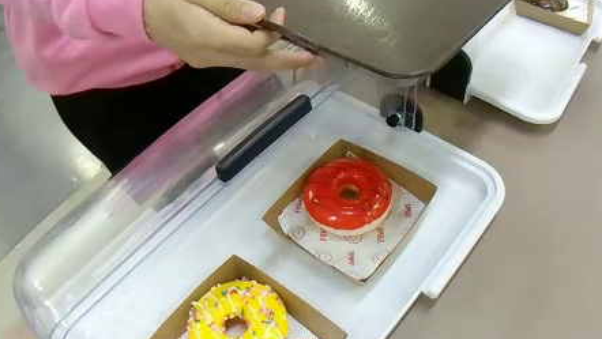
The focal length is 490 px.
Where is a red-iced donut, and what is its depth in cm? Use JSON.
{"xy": [346, 194], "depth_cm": 51.7}
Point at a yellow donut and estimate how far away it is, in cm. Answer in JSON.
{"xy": [249, 302], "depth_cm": 44.4}
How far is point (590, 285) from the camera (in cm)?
47.1
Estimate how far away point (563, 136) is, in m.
0.589
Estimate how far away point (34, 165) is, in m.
1.830
